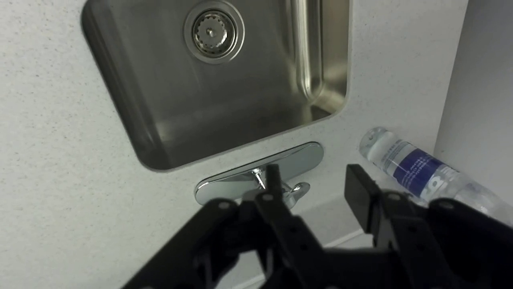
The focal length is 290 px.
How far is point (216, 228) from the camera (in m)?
0.105
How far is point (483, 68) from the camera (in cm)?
64.9
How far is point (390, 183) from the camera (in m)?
0.727
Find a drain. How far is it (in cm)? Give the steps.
Position in the image: (214, 24)
Endpoints: (184, 32), (244, 32)
Size in the image = 244 − 184 = 60 px
Real size ≈ 11.6 cm
Depth = focal length × real size ÷ size in the image = 290 × 11.6 ÷ 60 = 56.1 cm
